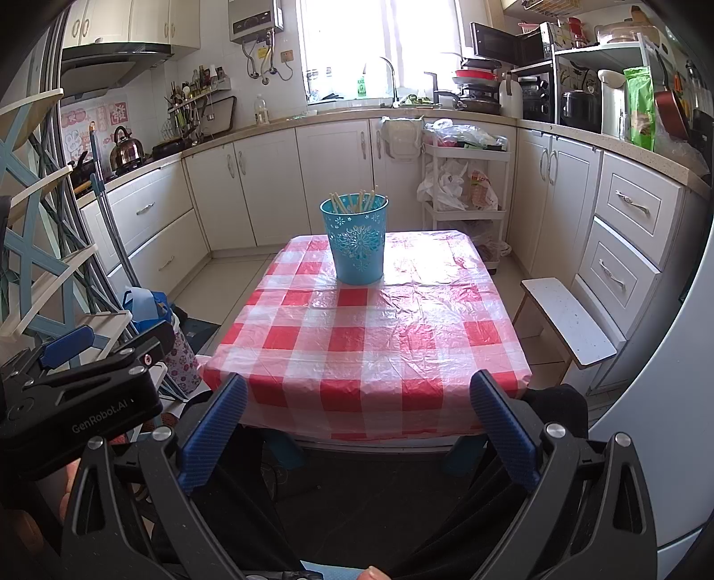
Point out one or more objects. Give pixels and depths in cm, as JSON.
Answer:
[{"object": "trolley", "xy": [464, 196], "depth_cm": 113.8}, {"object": "white stool", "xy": [567, 319], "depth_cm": 62.9}]

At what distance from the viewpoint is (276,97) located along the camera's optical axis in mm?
1449

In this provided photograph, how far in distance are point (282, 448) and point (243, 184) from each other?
136.1 centimetres

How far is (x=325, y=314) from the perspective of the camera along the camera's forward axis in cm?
49.3

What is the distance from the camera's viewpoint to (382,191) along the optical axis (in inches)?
52.49

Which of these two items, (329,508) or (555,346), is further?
(555,346)

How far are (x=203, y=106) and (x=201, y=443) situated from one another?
2196mm

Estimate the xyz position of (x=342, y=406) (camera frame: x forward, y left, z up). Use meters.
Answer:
(0.362, 0.022, -0.150)

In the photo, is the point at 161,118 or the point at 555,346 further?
the point at 161,118

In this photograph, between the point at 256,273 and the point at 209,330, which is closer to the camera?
the point at 209,330

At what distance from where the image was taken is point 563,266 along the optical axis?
824mm

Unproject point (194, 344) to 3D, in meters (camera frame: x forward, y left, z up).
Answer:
(1.032, 0.716, -0.199)

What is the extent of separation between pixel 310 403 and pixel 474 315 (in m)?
0.31

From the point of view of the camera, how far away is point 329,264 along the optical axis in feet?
2.08

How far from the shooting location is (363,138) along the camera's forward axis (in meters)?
1.17

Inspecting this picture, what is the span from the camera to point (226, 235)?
1.57m

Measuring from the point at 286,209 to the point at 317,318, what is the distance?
3.773 ft

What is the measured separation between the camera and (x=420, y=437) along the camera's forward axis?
38.3 centimetres
